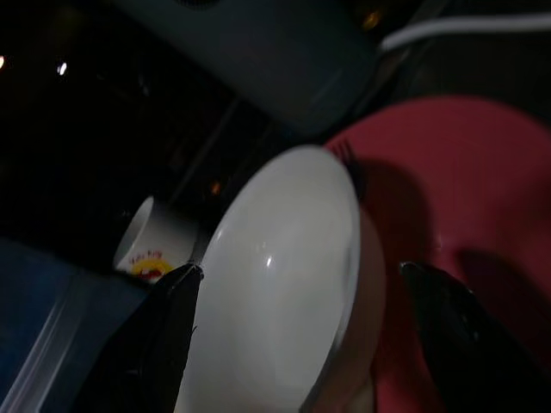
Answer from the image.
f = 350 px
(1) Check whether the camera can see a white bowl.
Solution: yes
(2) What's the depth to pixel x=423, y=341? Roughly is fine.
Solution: about 0.09m
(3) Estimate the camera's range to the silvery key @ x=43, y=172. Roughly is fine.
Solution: not found
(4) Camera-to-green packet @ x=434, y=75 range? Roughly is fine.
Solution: not in frame
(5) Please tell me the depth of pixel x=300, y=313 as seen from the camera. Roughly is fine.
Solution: about 0.20m
